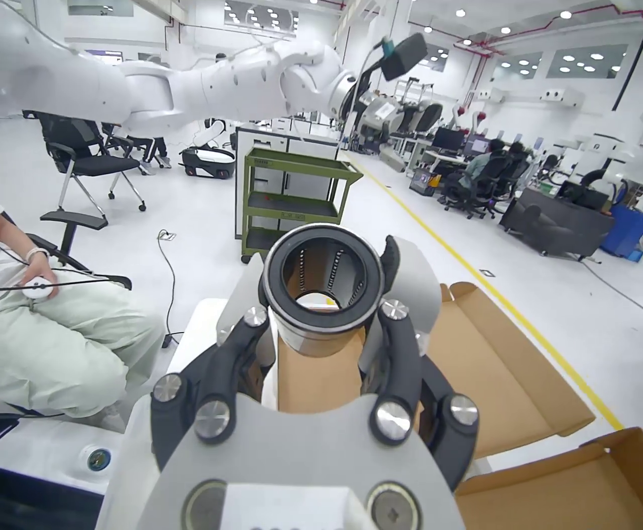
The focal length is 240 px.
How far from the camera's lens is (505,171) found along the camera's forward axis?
3.168 meters

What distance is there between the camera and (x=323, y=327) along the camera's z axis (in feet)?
0.301

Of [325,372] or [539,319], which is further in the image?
[539,319]

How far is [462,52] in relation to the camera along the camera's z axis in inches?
198.31

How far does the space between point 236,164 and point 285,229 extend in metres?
0.591

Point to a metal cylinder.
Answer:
(321, 334)

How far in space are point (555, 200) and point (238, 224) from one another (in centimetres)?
334.8

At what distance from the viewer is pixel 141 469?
1.074 feet

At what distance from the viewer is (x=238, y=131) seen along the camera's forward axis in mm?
1543

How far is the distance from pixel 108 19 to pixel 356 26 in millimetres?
5253

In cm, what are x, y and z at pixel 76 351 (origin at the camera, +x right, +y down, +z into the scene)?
(-60.3, 24.6, 57.5)

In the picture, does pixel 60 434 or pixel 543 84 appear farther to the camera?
pixel 543 84

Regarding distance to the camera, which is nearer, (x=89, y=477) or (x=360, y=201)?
(x=89, y=477)

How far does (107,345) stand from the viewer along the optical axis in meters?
0.679

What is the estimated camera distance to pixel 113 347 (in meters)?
0.684

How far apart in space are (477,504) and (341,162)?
1567mm

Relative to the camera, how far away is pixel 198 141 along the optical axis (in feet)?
10.454

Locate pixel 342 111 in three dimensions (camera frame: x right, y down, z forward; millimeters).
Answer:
(48, -239, 394)
